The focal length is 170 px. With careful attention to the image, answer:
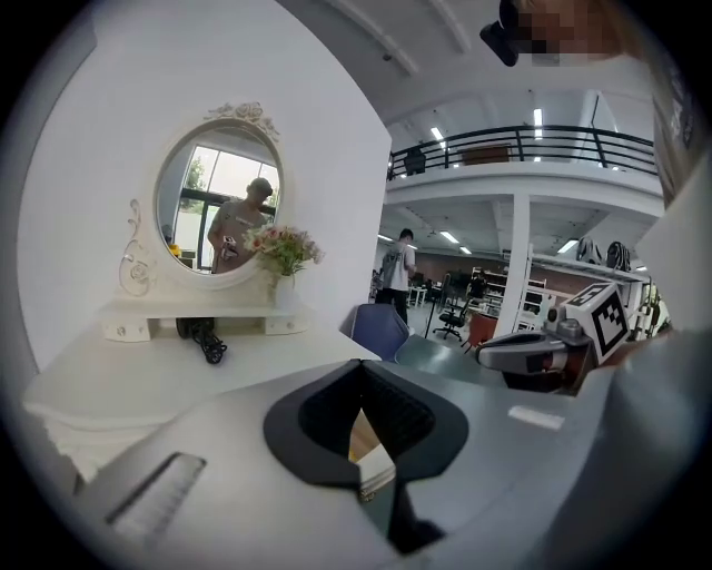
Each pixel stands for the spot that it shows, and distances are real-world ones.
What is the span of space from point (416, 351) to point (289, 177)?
2529mm

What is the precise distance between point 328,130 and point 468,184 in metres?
2.33

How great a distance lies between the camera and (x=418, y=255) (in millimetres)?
5455

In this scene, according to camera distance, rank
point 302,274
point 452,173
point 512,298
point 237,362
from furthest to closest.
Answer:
point 452,173
point 512,298
point 302,274
point 237,362

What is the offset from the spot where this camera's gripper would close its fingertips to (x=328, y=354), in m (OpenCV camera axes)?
(-0.099, 0.184, 0.397)

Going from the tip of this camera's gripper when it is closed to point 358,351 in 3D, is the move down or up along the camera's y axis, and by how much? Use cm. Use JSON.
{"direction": "down", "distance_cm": 19.4}

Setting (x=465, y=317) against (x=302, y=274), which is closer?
(x=302, y=274)

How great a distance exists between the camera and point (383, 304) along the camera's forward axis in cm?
109.0

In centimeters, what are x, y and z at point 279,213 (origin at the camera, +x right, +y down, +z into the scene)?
(-29.9, -25.9, 59.2)

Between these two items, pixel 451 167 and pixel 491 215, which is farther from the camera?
pixel 491 215

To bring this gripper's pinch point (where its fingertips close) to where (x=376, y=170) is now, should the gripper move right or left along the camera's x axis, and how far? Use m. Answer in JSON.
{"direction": "right", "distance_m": 0.114}

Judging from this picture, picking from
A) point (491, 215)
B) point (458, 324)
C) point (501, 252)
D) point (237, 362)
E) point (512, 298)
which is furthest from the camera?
point (501, 252)

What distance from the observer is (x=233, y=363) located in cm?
35.3

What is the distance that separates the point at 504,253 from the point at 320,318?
6051 mm

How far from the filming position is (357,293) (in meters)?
1.03

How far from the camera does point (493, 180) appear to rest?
1.72 m

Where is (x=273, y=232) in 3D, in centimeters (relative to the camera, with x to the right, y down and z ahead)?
(-26.1, -15.0, 48.2)

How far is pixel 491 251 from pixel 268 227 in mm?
6395

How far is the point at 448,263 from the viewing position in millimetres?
5040

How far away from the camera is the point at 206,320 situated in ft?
1.40

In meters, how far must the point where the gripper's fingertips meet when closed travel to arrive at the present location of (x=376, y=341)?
0.91

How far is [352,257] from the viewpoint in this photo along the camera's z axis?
3.072 ft

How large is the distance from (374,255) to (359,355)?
0.70 metres

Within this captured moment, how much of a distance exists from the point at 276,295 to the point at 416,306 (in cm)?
535.0

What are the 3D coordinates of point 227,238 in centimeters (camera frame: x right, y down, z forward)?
(-46.4, -14.9, 50.7)

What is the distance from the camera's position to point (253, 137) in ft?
1.52

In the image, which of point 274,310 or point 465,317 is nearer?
point 274,310
